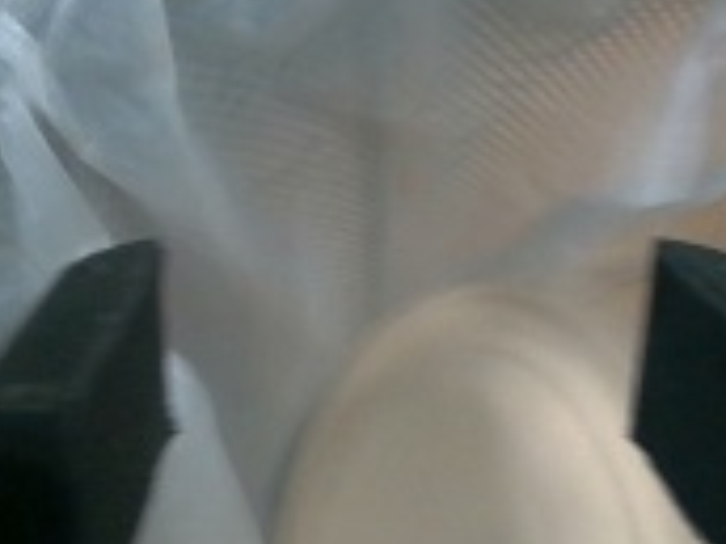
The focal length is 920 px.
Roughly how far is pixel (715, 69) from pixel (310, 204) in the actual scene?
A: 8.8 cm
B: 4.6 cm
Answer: A
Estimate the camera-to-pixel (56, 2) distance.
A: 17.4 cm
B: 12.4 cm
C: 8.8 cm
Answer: B
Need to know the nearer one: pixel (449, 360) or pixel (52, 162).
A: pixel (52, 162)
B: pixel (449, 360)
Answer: A
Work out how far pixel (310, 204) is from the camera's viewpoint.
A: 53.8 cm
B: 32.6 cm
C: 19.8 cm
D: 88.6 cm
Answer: C
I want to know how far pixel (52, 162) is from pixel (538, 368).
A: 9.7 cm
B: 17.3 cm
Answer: B
